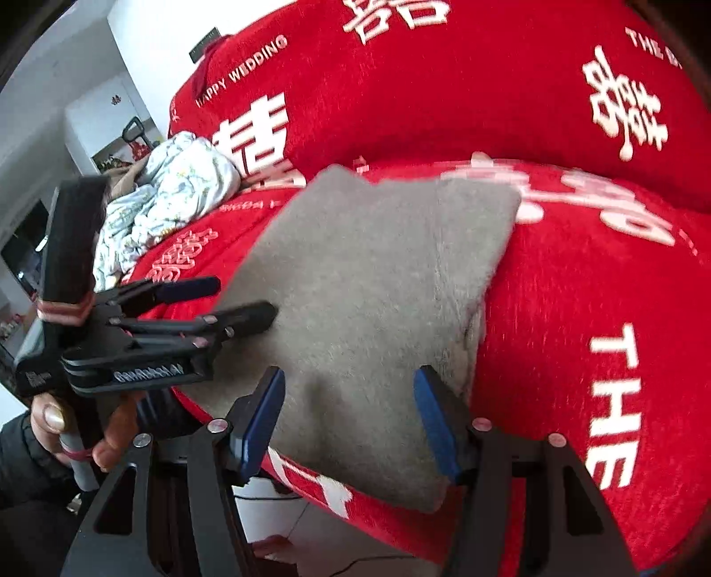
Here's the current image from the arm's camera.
### Under 1000 millimetres from the camera, the crumpled pale floral cloth located at (178, 190)?
yep

### In the actual world, the crumpled pale floral cloth located at (178, 190) is how far from the surface at (446, 214) in millimeters? Roughly is fine. Tell me briefly.
approx 783 millimetres

### Which is more close to camera, the surface at (446, 214) or the surface at (343, 151)? Answer in a sentence.
I'd say the surface at (446, 214).

### Find the depth of the surface at (305, 88). (Unit: millimeters) Roughly is fine. Tell me briefly.
Somewhere near 490 millimetres.

